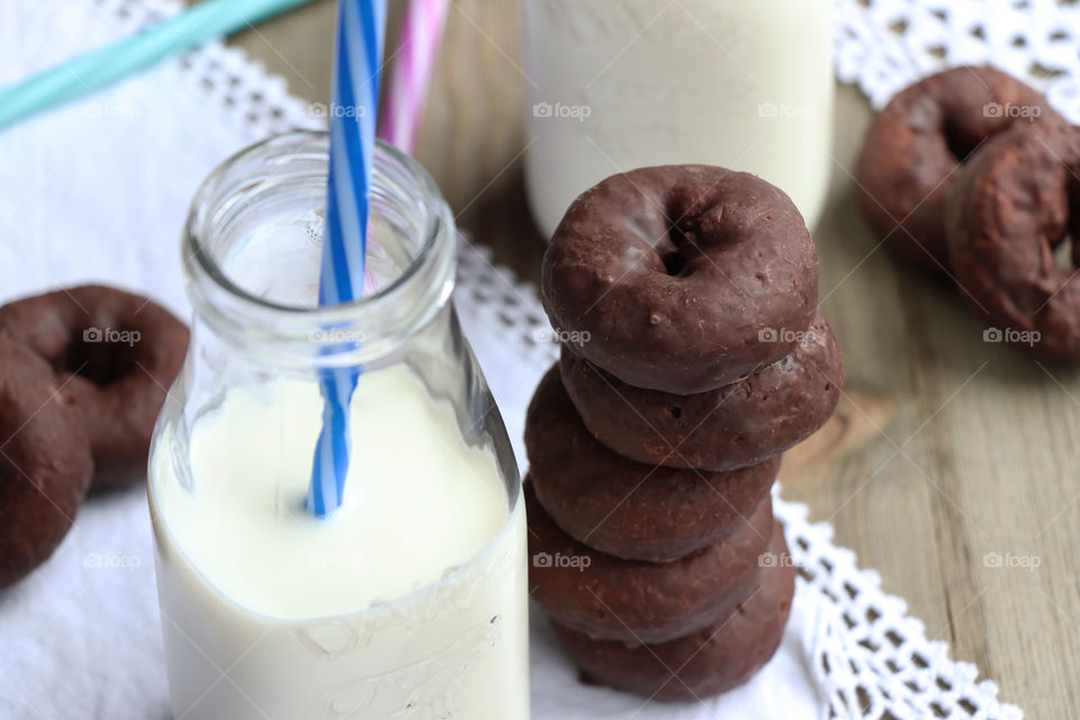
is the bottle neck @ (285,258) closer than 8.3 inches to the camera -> No.
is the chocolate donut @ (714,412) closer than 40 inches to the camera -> Yes.
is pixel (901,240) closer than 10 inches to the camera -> No.
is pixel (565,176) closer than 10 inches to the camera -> No.
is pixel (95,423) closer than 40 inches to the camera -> Yes.
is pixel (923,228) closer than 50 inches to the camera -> Yes.
